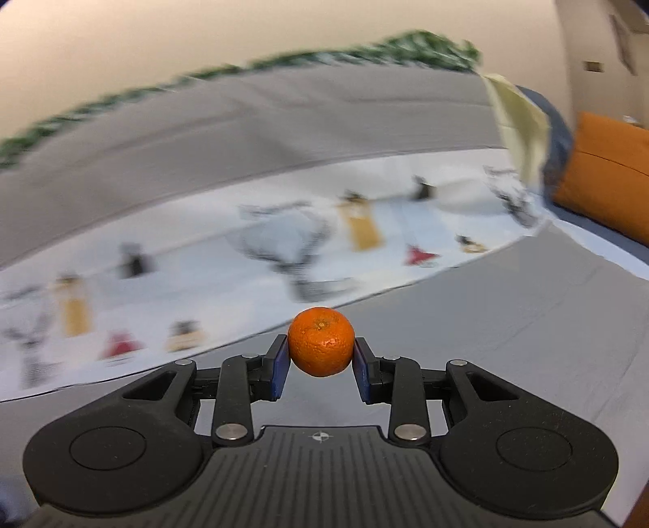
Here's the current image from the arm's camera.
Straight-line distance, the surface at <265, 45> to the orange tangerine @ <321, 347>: 76 cm.
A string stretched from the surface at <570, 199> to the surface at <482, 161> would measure 43 cm.
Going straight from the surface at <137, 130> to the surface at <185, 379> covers 58 cm.
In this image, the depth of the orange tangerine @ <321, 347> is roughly 13 cm.
